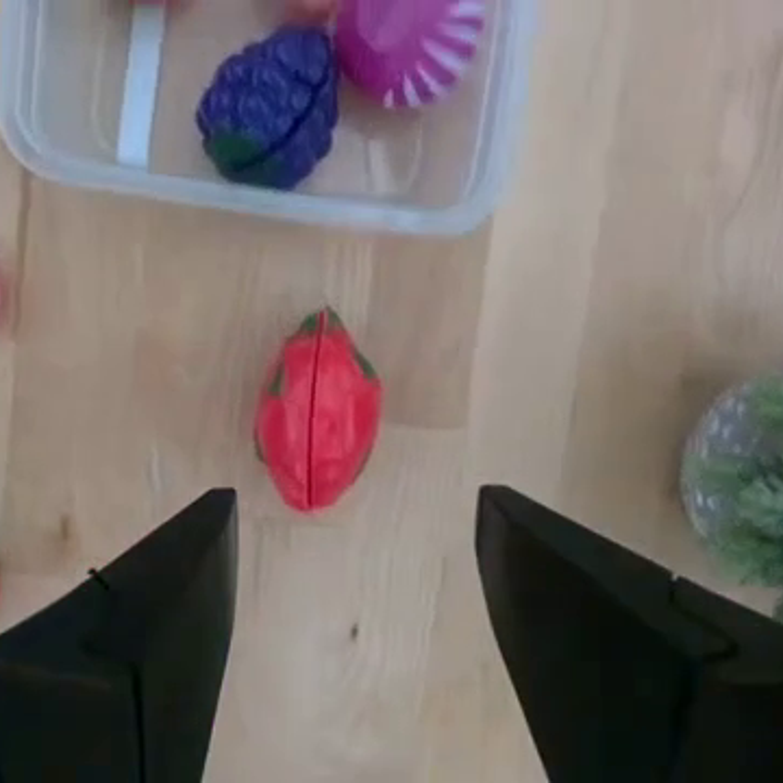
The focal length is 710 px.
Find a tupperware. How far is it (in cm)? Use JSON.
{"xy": [107, 61], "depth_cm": 27.3}
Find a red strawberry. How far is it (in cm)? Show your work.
Pixel: (320, 394)
Edge pixels: (286, 502), (350, 335)
Apparent size = √((350 - 286)² + (502 - 335)²) = 179 px
Physical size ≈ 6.6 cm
Distance from the camera = focal length · physical size / apparent size = 710 · 6.6 / 179 = 26.2 cm
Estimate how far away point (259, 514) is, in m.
0.297
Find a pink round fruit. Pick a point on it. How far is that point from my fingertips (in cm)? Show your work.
Where the fingertips would meet: at (358, 516), depth ≈ 10.9 cm
Pink round fruit: at (403, 40), depth ≈ 23.9 cm
Ahead = object depth - fingertip depth = 23.9 - 10.9 = 13.0 cm
Right of the fingertips ≈ 2.8 cm
Down from the fingertips ≈ -14.0 cm
Distance = √(ahead² + right² + down²) = √(13.0² + 2.8² + (-14.0)²) = 19.3 cm
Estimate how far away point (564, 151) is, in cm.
29.1
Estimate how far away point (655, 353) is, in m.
0.303
